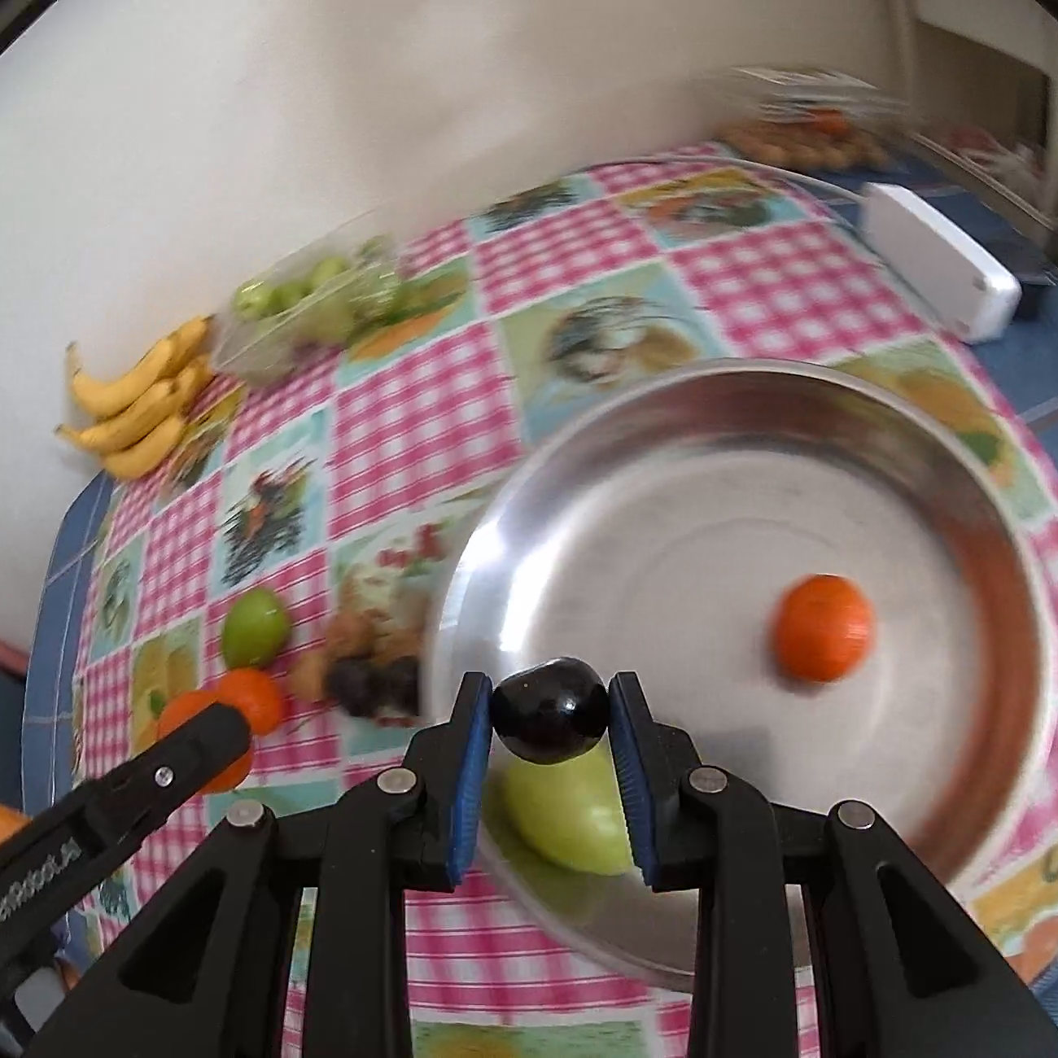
**Question:** Is the list [the green fruit near (255, 630), the dark plum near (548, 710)] already sorted by image x from smallest to largest, with x growing rightward?
**Answer:** yes

**Question:** Is it false that the green fruit near (255, 630) is closer to the camera than the dark plum?
**Answer:** yes

**Question:** After rotating the image a quarter turn to the right, would the dark plum sit above or below the green fruit near (255, 630)?
**Answer:** below

**Question:** First claim: the green fruit near (255, 630) is closer to the camera than the dark plum. Second claim: the dark plum is closer to the camera than the green fruit near (255, 630). Which should be rejected, the first claim or the second claim?
**Answer:** the first claim

